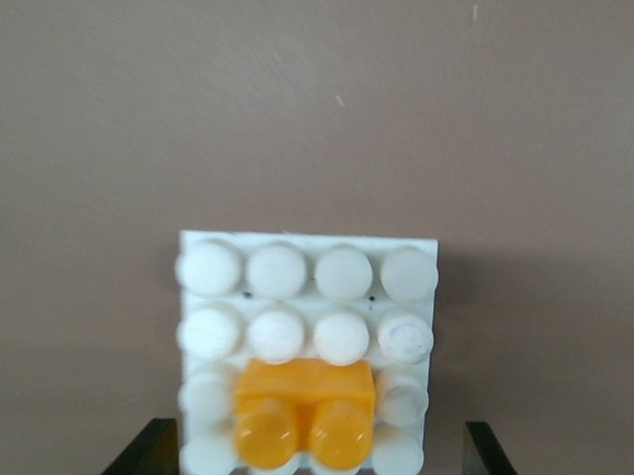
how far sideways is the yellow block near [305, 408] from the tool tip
left 1.1 cm

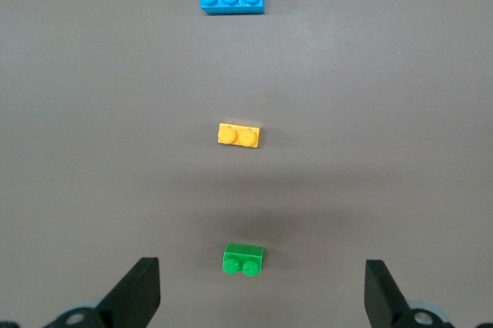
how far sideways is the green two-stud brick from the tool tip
left 6.0 cm

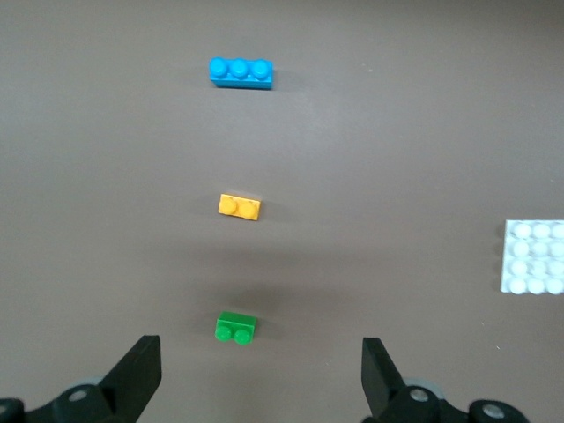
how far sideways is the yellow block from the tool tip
left 6.0 cm

